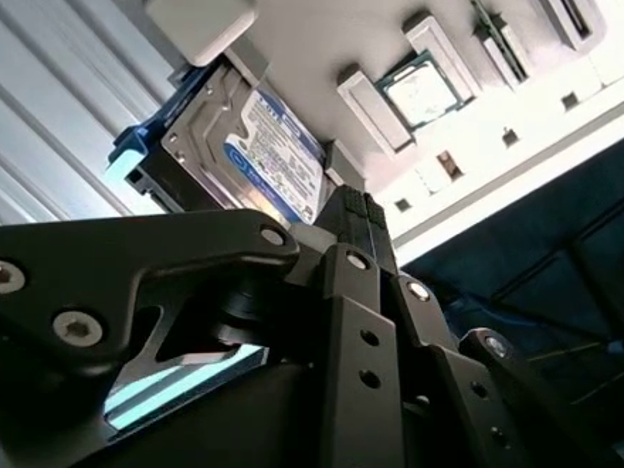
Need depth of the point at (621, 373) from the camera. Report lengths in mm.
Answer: 1490 millimetres
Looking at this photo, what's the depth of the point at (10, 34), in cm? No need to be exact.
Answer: 34 centimetres
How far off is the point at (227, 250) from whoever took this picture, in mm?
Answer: 103 millimetres
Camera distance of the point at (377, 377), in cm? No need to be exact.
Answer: 9 centimetres
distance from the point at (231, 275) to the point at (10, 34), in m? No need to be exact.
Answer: 0.31 metres
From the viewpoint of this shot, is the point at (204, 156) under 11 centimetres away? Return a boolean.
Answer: False
